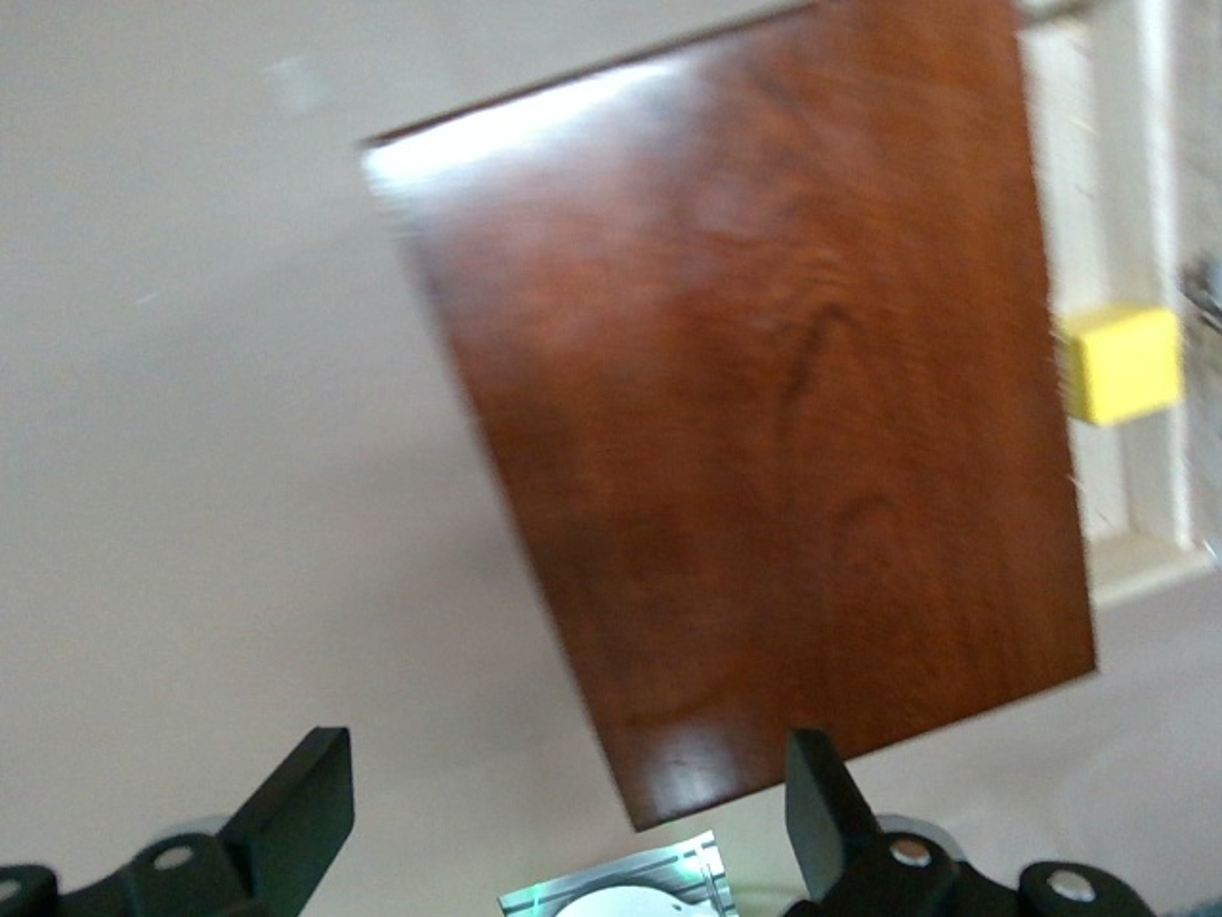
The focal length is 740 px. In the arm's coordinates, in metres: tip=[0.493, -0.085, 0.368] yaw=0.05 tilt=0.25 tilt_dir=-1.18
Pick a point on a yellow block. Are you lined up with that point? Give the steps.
Yellow block: pixel (1121, 371)
Spot straight below the gripper: (560, 493)
Gap right in the image ≈ 0.290 m
Gap up in the image ≈ 0.034 m
Image right, in the arm's axes = (cos(yaw), sin(yaw)) = (cos(0.05), sin(0.05)) = (0.999, 0.050)
Image up, in the arm's axes = (-sin(yaw), cos(yaw)) = (-0.050, 0.999)
Move = gap right × image right + gap up × image up = 0.290 × (0.999, 0.050) + 0.034 × (-0.050, 0.999) = (0.288, 0.048) m
Target = tip + move = (0.493, -0.085) + (0.288, 0.048) = (0.781, -0.037) m
Distance to move = √(0.288² + 0.048²) = 0.292 m
Lined up (within 0.02 m)? 0.292 ≥ 0.02, so no
